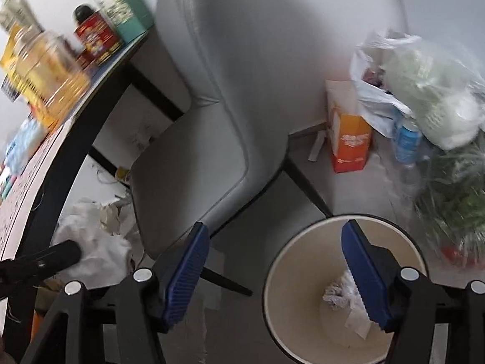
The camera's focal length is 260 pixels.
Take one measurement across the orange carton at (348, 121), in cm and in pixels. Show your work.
Real size ≈ 31.6 cm
Endpoints: (344, 81), (354, 170)
Apparent size = sqrt((354 - 344)^2 + (170 - 81)^2) = 90 px
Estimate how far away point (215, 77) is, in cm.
36.8
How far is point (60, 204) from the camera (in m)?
0.288
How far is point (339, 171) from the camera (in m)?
0.923
